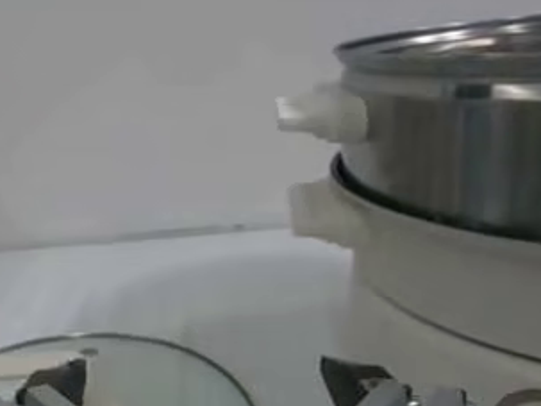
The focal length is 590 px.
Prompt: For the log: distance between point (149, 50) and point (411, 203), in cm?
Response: Looks like 45.8cm.

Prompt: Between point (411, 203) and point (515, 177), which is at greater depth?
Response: Looks like point (411, 203).

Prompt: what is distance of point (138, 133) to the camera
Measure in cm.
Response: Its depth is about 69.8cm.

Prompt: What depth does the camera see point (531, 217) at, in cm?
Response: Looks like 25.9cm.

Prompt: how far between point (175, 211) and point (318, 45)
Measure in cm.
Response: About 25.5cm.

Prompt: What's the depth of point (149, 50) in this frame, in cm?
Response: That's 67.1cm.

